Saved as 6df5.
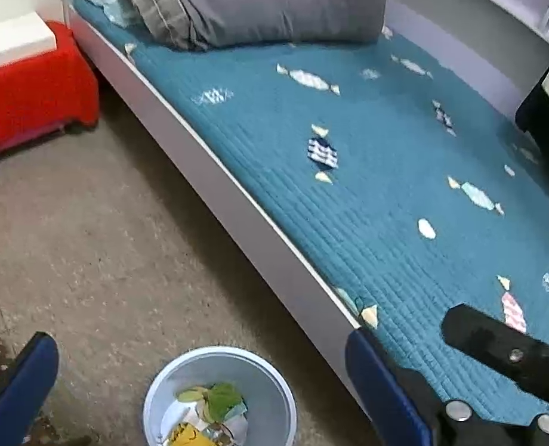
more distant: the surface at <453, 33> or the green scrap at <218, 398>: the surface at <453, 33>
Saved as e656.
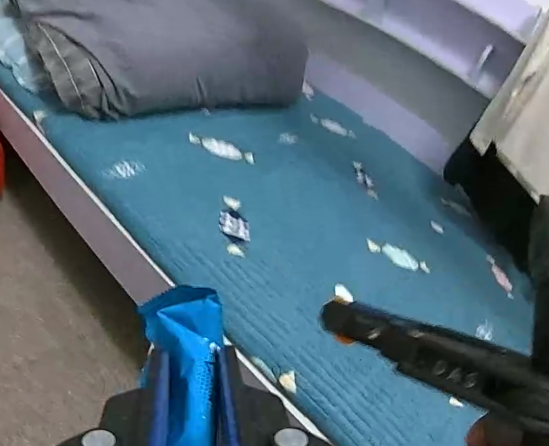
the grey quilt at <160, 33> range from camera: 36.4 inches
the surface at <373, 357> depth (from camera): 26.4 inches
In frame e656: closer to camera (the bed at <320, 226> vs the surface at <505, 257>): the bed at <320, 226>
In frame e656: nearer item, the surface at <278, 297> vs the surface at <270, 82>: the surface at <278, 297>
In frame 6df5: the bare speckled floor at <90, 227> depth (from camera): 37.2 inches
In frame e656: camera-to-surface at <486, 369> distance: 6.0 inches
